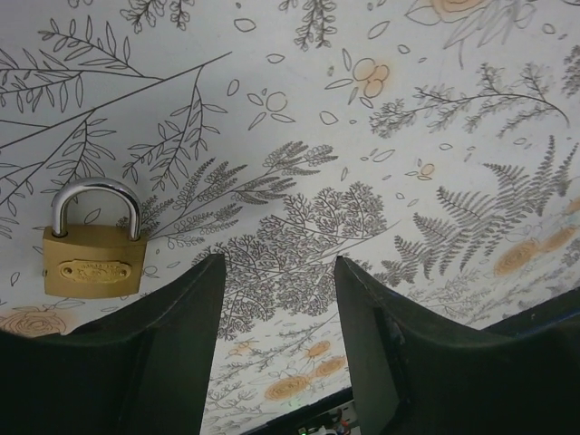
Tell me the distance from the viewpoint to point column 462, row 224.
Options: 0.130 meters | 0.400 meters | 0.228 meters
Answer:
0.228 meters
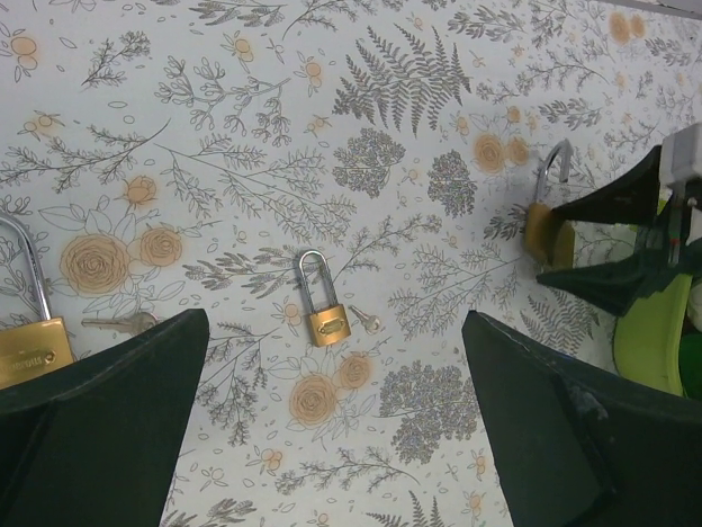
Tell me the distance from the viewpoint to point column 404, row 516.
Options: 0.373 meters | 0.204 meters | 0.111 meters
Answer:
0.373 meters
